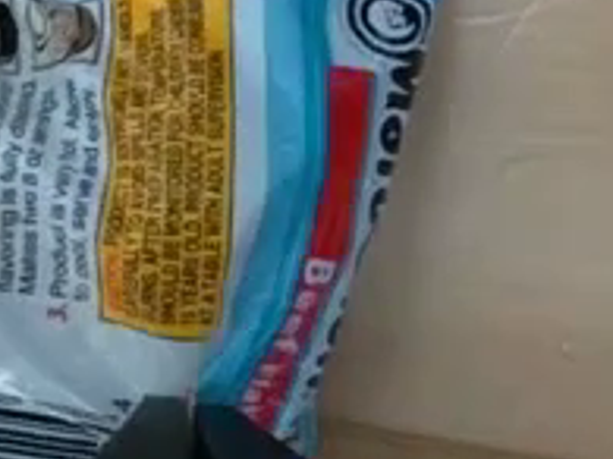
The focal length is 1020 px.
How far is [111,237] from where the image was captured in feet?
0.366

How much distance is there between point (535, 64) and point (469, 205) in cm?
1.7

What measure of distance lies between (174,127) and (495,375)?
1.91 inches

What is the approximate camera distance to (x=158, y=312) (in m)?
0.112

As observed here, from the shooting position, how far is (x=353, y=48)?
0.377 ft

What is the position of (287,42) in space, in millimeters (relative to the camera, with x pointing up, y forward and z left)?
(20, 113, 3)

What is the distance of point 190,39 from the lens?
4.40 inches

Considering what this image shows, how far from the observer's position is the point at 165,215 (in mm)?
111

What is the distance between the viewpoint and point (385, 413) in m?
0.130

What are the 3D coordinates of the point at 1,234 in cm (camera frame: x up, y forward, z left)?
(0.0, 11.0, 3.4)

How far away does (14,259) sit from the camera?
111mm

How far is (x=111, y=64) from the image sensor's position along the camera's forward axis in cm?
11.2

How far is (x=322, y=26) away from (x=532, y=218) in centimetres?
3.3

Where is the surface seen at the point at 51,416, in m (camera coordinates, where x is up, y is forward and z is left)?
(-0.021, 0.112, 0.029)

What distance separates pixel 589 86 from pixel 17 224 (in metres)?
0.065

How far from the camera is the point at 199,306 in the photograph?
0.113 meters

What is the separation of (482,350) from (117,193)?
4.7cm
